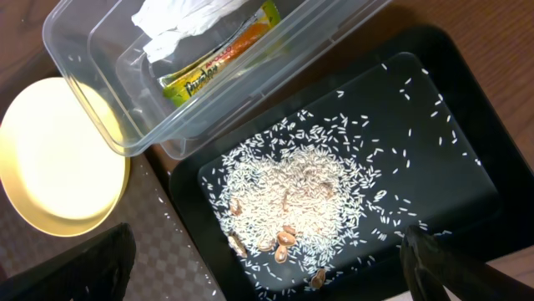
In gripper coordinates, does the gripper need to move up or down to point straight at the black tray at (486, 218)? Shift down.
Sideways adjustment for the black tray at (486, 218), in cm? 19.3 cm right, more or less.
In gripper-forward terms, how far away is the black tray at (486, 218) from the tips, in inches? Approximately 4.6 in.
